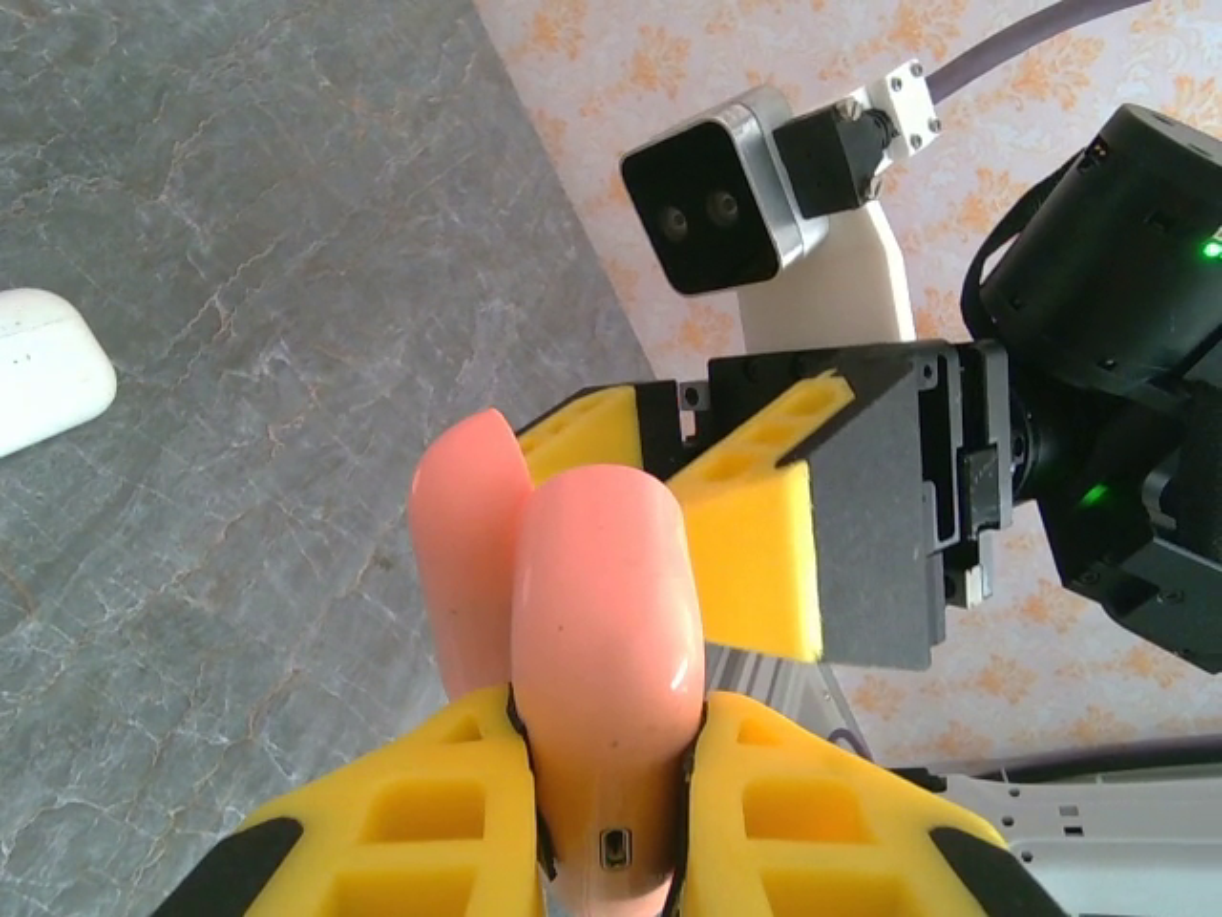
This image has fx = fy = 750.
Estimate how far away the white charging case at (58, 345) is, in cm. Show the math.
True size ≈ 4.5 cm
Endpoints: (58, 295), (58, 434)
Size in the image = 434 − 295 = 139 px
Distance = focal length × true size / size in the image = 750 × 4.5 / 139 = 24.3 cm
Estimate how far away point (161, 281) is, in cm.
28.9
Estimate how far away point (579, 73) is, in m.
0.63
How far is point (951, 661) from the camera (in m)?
0.73
